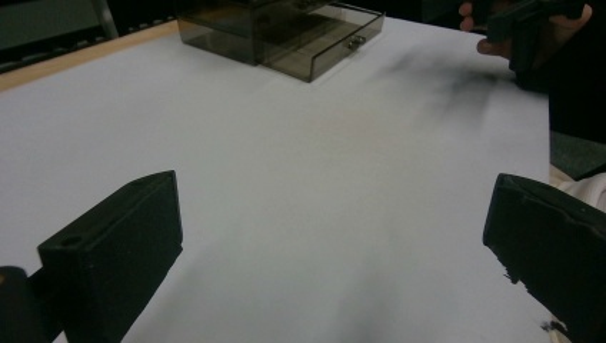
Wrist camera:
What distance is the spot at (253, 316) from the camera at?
I'd estimate 16.8 cm.

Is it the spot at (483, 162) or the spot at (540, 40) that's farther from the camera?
The spot at (540, 40) is the farther one.

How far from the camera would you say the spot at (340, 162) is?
Roughly 26.4 cm.

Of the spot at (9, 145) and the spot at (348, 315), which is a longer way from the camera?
The spot at (9, 145) lies farther out.

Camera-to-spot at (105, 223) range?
About 6.3 cm from the camera.

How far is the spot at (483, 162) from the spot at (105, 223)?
roughly 29.0 cm

